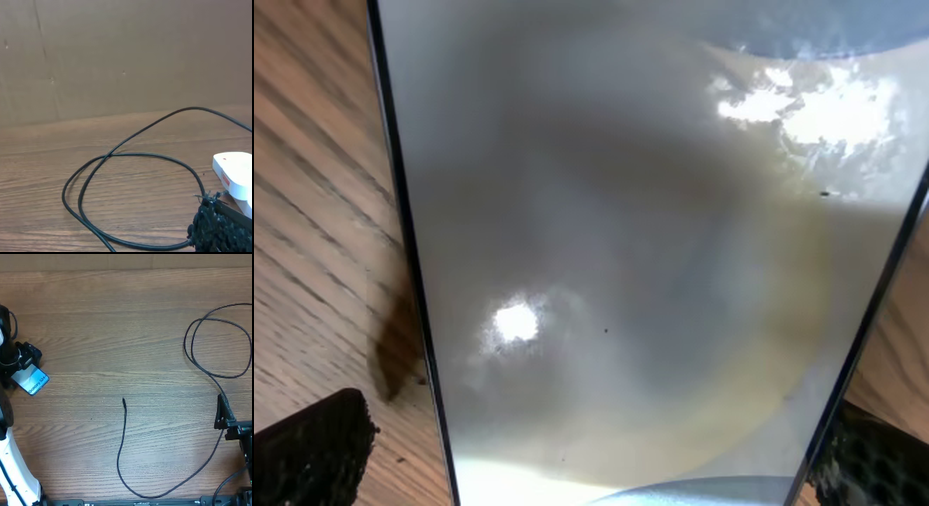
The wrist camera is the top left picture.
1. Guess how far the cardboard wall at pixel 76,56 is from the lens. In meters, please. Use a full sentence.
Relative to the camera, the cardboard wall at pixel 76,56 sits at a depth of 0.568 meters.
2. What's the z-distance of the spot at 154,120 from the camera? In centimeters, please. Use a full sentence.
The range from the camera to the spot at 154,120 is 58.7 centimeters.
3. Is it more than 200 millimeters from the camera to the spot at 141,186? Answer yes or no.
Yes.
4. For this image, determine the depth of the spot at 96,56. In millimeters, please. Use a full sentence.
The depth of the spot at 96,56 is 570 millimeters.
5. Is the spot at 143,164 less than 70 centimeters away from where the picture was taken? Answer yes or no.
Yes.
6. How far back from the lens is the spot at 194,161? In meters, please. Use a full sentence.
The camera is separated from the spot at 194,161 by 0.425 meters.
